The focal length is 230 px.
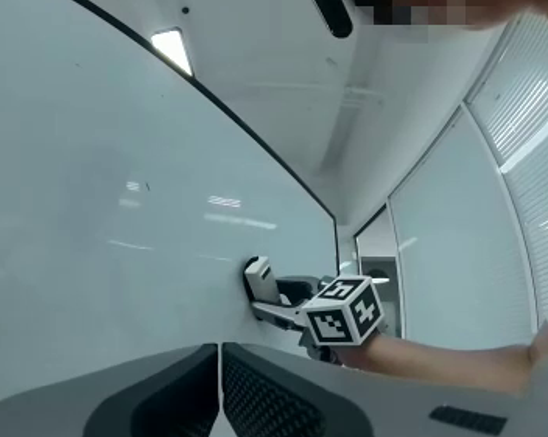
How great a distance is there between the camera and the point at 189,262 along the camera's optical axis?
12.03 inches

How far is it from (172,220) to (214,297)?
13.3cm

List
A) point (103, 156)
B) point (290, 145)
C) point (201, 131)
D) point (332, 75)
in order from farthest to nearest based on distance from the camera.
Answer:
point (290, 145) > point (332, 75) > point (201, 131) > point (103, 156)

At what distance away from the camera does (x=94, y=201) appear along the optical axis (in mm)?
206

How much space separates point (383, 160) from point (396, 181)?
0.348 meters

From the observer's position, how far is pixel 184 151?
34.5cm

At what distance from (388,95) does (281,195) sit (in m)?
2.002

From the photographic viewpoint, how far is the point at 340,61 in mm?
1996

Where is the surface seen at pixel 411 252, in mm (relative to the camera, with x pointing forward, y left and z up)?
(1699, -1036, -240)

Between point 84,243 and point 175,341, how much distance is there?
0.165 meters

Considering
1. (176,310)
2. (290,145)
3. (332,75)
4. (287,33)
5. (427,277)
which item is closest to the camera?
(176,310)

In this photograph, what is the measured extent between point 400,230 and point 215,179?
1.859 meters

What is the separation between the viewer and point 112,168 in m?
0.233

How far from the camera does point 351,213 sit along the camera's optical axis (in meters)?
2.955

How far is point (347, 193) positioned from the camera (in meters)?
3.081

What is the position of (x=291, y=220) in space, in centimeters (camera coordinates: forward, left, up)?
(62.4, -4.7, -0.4)

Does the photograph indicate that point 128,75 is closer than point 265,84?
Yes

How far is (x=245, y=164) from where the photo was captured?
1.610 feet

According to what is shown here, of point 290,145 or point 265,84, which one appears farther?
point 290,145

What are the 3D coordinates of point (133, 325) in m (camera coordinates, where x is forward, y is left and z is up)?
(0.213, 0.152, -0.121)

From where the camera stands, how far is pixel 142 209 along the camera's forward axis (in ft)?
0.849

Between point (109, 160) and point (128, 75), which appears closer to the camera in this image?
point (109, 160)

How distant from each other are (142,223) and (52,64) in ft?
0.774
